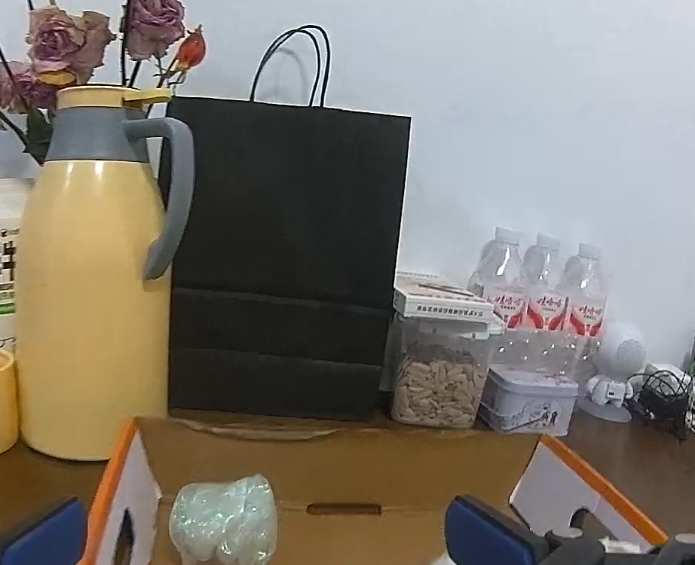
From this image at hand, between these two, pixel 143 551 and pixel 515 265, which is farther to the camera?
pixel 515 265

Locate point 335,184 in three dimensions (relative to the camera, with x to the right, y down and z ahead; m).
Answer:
(-0.011, -0.099, 0.567)

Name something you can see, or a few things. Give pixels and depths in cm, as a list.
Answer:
- black paper bag (286, 264): 57.4 cm
- tin (531, 396): 61.0 cm
- seed jar (441, 362): 59.5 cm
- yellow thermos jug (94, 309): 40.5 cm
- open cardboard box (347, 462): 40.2 cm

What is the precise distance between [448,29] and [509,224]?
26.4 centimetres

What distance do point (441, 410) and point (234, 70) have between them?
0.461 metres

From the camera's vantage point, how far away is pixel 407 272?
70.8 centimetres

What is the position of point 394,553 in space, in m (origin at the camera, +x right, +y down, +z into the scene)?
(0.037, 0.187, 0.362)

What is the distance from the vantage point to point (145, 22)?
44.0cm

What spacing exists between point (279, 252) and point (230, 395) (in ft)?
0.521

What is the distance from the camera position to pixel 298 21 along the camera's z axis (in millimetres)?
639

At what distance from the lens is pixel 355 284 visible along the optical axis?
581mm

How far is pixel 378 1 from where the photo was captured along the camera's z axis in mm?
649

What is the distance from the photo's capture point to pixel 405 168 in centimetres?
56.4

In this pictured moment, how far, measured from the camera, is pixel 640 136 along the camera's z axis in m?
0.730

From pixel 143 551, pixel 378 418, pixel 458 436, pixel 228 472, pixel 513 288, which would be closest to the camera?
pixel 143 551

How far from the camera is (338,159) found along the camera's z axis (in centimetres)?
56.4

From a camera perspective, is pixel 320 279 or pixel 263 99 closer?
pixel 320 279

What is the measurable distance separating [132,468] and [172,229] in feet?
0.593
